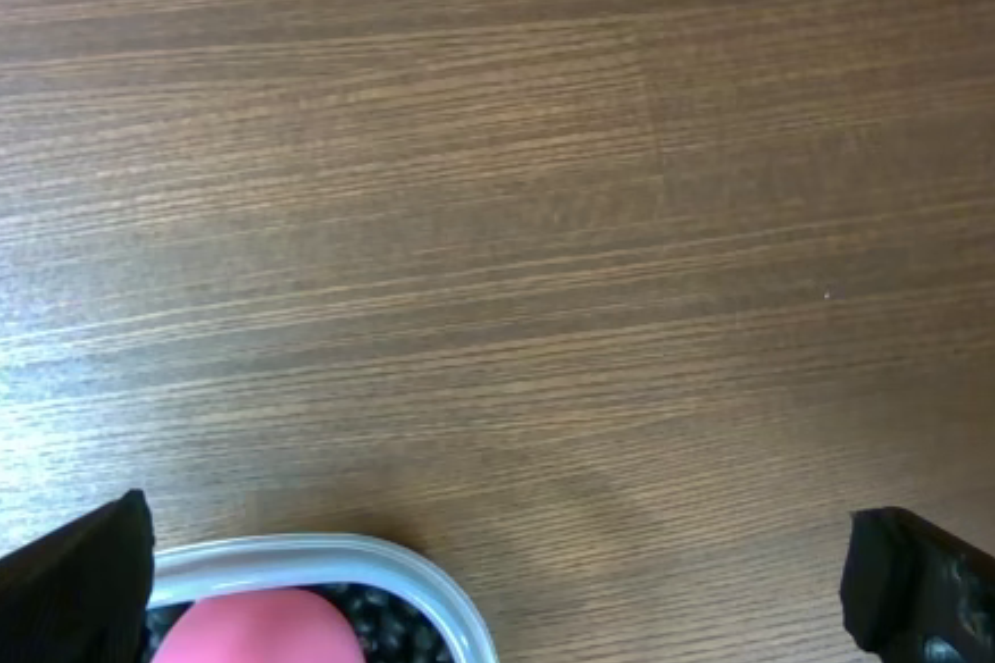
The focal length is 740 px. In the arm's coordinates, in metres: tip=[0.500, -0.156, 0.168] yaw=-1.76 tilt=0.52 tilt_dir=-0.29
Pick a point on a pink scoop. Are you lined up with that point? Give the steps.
Pink scoop: pixel (262, 634)
Where the gripper would land: (483, 407)
Error right in the image ≈ -0.061 m
Error up in the image ≈ -0.057 m
Image right, in the arm's axes = (cos(yaw), sin(yaw)) = (cos(-1.76), sin(-1.76)) = (-0.188, -0.982)
Image up, in the arm's axes = (-sin(yaw), cos(yaw)) = (0.982, -0.188)
Move = error right × image right + error up × image up = -0.061 × (-0.188, -0.982) + (-0.057) × (0.982, -0.188) = (-0.045, 0.071) m
Goal = tip + move = (0.500, -0.156) + (-0.045, 0.071) = (0.455, -0.085) m
Distance to move = √((-0.045)² + 0.071²) = 0.084 m
Lined up (within 0.02 m)? 0.084 ≥ 0.02, so no
